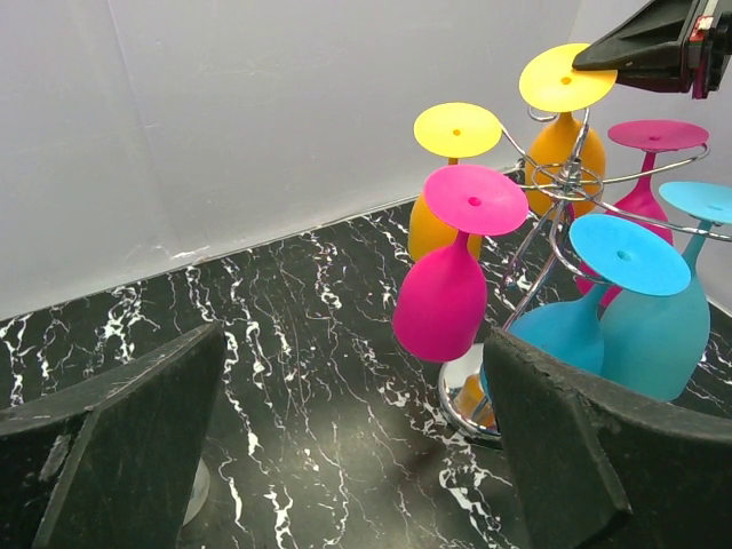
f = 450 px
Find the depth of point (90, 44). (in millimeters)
549
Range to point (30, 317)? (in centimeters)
68
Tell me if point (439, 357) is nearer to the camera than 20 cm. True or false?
False
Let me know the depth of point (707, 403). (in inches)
22
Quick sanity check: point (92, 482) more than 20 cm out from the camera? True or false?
False
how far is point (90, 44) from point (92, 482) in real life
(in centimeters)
64
